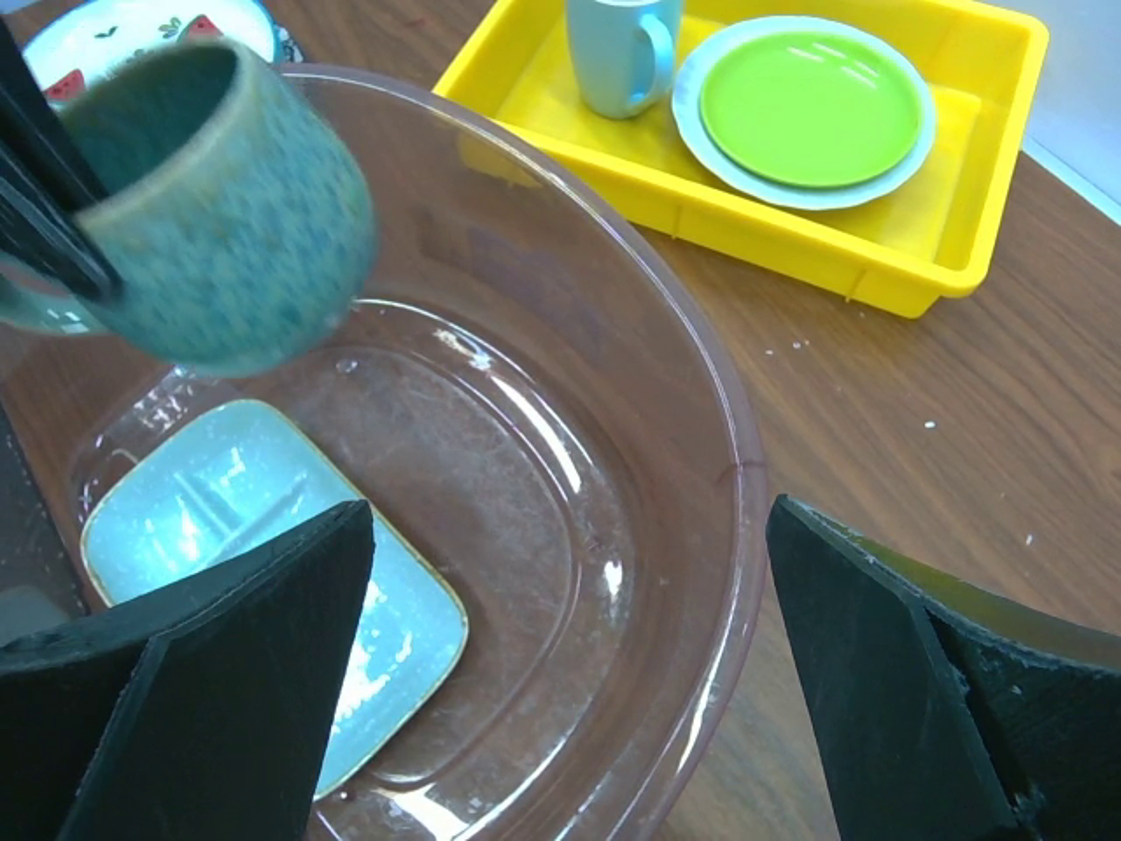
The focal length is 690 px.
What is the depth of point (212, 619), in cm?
8.5
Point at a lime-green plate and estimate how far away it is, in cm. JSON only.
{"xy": [811, 109], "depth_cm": 48.2}
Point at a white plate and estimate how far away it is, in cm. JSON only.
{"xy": [703, 60], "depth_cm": 49.8}
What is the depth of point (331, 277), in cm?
23.6
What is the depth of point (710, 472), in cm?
28.1
